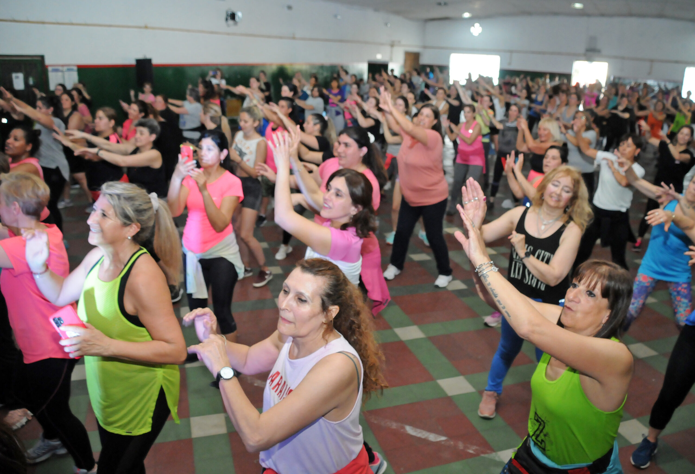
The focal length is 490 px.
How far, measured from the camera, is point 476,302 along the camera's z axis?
15.5 ft

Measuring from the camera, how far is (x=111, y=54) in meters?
11.6

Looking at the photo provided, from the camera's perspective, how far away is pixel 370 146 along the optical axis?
378 centimetres

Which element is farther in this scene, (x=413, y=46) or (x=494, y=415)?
(x=413, y=46)

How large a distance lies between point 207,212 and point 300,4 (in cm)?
1559

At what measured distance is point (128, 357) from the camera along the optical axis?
1.84m

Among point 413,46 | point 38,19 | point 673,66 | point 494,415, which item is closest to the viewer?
point 494,415

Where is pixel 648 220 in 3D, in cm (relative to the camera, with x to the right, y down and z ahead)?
(172, -9, 278)

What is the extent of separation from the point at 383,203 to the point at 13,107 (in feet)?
17.0

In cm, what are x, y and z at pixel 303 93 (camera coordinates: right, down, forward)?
(-109, -355, 1204)

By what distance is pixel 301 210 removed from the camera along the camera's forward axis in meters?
5.43

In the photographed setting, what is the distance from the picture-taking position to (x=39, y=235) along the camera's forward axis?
2.12 metres

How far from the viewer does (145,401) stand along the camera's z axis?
6.67 feet

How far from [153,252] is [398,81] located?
12.4 metres

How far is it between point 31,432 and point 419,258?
407 cm

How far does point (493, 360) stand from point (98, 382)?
2229 mm

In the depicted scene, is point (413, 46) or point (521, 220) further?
point (413, 46)

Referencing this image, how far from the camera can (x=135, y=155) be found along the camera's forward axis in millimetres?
4305

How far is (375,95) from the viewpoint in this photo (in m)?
8.71

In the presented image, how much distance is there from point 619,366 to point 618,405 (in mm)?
175

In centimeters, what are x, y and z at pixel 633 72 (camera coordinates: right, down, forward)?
(1038, -596, 1767)

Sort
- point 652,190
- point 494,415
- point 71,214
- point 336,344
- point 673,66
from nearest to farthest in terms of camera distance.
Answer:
point 336,344 < point 494,415 < point 652,190 < point 71,214 < point 673,66

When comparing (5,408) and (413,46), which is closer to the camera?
(5,408)
